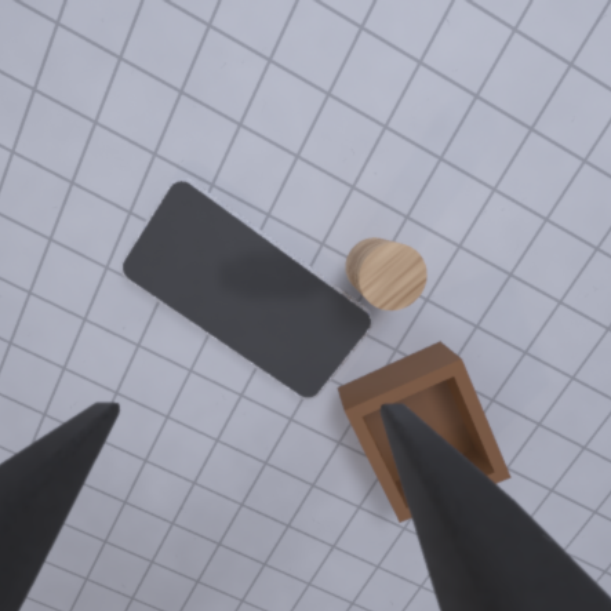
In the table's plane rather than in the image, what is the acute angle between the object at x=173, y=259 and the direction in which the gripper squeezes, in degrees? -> 36°
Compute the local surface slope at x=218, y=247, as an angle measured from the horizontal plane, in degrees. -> 0°
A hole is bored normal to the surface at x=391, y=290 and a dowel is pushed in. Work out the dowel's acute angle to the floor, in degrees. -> 90°
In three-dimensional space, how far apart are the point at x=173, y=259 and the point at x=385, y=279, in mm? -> 127 mm
